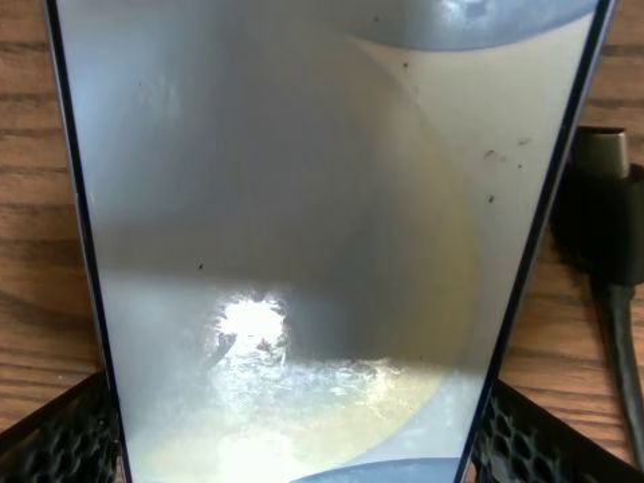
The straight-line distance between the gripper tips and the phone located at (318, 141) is 6 cm.
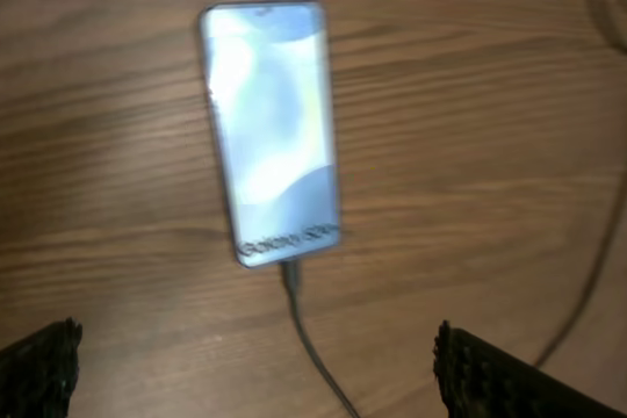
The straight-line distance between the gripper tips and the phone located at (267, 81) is 17 cm.
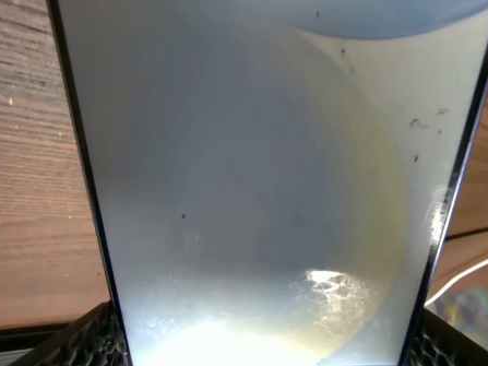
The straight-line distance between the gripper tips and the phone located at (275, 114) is 6 cm.
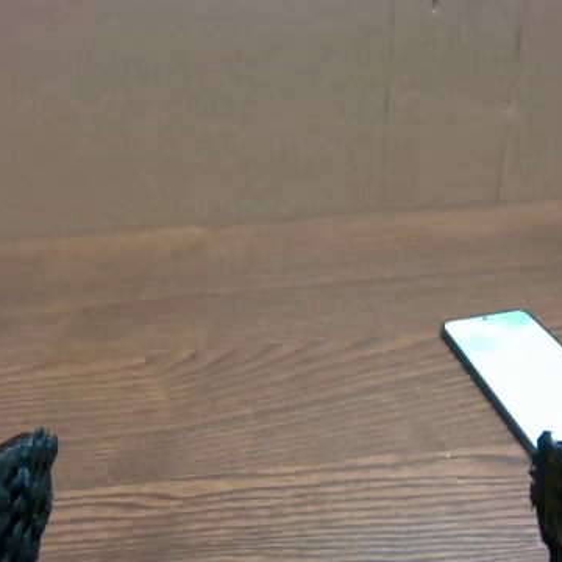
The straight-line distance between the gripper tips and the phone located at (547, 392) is 29 cm.
